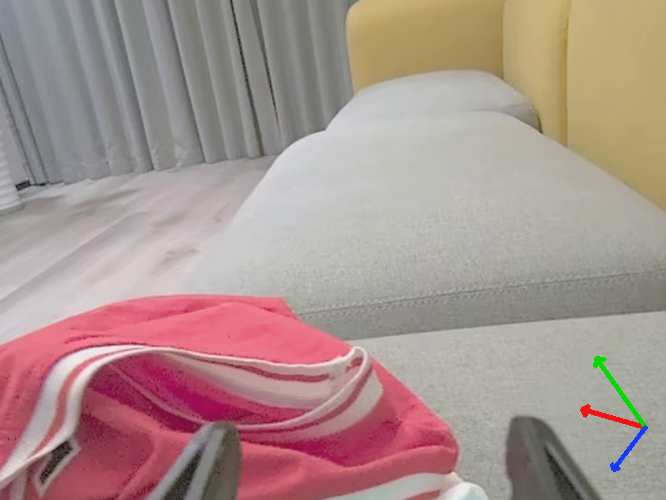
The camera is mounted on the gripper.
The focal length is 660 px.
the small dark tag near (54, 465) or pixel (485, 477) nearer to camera small dark tag near (54, 465)
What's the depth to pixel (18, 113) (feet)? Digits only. 12.6
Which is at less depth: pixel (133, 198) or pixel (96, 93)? pixel (133, 198)
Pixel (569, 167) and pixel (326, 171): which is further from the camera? pixel (326, 171)
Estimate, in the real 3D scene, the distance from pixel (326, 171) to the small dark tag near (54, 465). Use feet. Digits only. 2.9
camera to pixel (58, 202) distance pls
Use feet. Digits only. 10.9
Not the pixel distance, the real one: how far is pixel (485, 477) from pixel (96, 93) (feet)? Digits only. 12.6
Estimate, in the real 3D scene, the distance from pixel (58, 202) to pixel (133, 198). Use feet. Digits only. 1.5
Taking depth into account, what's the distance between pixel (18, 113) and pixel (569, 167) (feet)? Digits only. 11.8
